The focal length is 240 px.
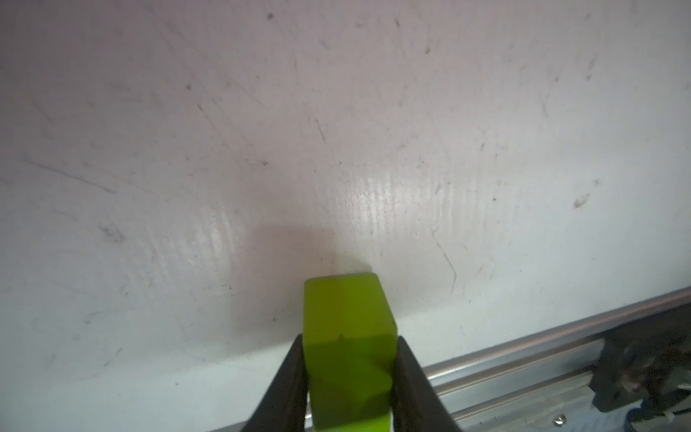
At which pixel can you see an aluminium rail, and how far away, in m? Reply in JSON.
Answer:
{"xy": [544, 336], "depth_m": 0.145}

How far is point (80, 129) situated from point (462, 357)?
0.18 m

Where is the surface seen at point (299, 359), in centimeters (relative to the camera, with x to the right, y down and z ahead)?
(-1.5, 4.5, 8.0)

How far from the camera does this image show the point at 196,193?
0.08 meters

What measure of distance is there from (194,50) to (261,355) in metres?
0.11

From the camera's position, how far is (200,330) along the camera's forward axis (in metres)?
0.10

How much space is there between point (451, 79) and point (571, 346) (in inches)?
7.05

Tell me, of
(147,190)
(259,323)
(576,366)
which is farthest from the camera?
(576,366)

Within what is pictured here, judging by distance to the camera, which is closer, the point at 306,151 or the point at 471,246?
the point at 306,151

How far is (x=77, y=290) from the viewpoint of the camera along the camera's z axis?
0.267ft

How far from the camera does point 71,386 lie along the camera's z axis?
9.4cm

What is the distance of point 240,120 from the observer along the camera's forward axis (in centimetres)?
7.3

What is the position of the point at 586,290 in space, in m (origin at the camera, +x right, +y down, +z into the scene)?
(0.137, 0.042, 0.137)

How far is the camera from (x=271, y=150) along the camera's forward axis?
78 mm

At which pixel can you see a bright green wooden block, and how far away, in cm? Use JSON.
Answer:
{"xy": [346, 310], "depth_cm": 8.5}

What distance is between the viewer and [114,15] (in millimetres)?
60

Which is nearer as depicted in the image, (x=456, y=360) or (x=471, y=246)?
(x=471, y=246)

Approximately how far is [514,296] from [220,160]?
148 mm

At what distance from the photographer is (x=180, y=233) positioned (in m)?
0.08
